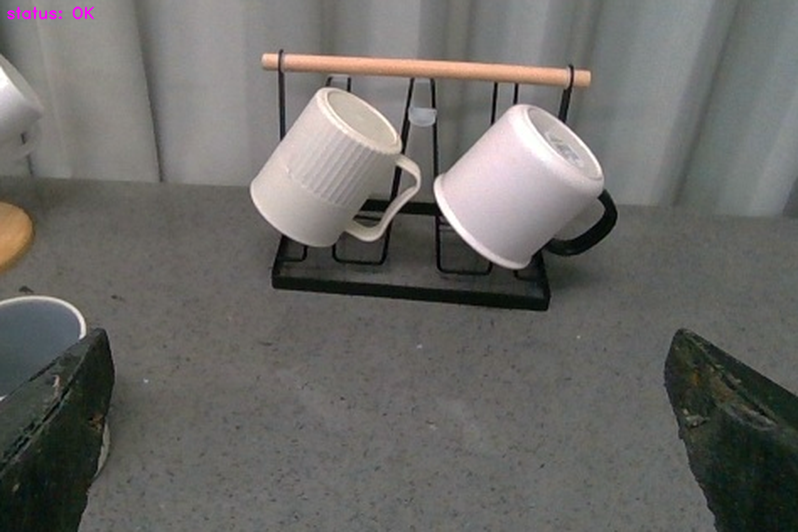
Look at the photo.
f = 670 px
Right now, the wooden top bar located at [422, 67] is 43.7 centimeters from the gripper tips.
